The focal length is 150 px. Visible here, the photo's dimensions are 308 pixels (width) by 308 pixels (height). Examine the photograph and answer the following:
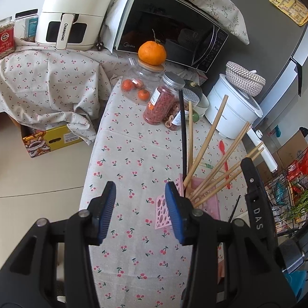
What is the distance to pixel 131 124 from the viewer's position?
14.62 inches

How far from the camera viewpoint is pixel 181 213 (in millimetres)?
80

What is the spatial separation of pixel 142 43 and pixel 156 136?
1.026 ft

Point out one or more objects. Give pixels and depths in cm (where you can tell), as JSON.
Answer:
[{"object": "floor", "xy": [28, 180], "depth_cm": 42.2}, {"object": "red spoon", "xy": [222, 146], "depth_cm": 48.0}, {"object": "pink perforated utensil holder", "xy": [165, 211]}]

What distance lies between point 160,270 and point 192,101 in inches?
14.89

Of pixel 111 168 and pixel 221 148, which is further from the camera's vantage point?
pixel 221 148

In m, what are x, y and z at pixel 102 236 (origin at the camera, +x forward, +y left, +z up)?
(0.068, 0.028, -0.047)

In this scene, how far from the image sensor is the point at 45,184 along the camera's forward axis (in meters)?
0.455

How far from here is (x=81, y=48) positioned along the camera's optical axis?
1.122 ft

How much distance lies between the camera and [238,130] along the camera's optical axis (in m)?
0.491

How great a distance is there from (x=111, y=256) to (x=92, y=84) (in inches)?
19.14

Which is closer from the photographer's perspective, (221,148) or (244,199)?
(244,199)

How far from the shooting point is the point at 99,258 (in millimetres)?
180

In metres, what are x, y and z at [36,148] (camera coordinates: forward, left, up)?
(0.450, 0.476, 0.018)

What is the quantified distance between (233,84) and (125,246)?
585mm

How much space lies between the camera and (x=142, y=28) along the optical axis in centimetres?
32.2

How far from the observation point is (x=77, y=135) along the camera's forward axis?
0.538 m

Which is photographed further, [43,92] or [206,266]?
[43,92]
